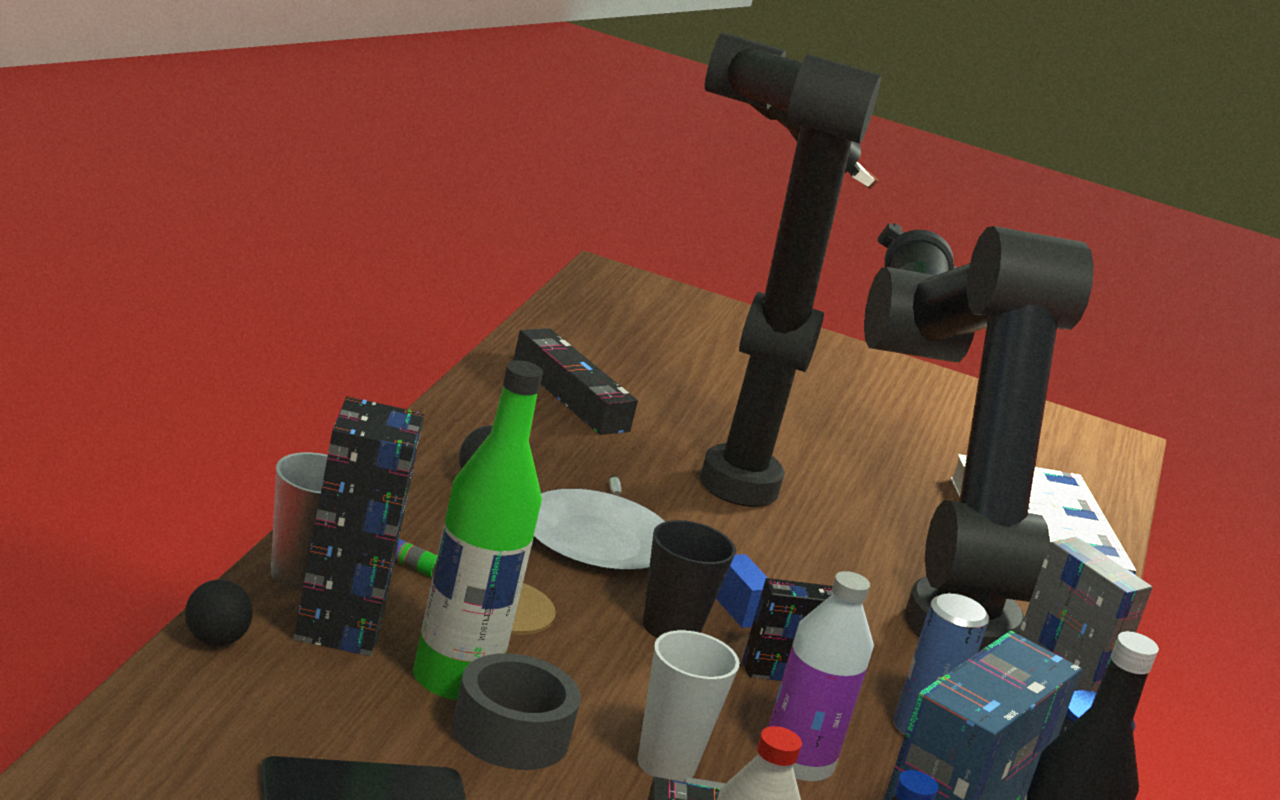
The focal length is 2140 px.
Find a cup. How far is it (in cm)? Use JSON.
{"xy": [684, 575], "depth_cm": 196.8}
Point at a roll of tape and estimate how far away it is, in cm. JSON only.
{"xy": [509, 728], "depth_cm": 175.2}
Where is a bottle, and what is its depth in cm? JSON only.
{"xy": [483, 543], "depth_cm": 177.8}
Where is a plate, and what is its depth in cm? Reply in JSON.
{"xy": [597, 528], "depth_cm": 217.3}
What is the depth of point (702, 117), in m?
6.086
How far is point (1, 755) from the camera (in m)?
2.773
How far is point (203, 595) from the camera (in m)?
1.807
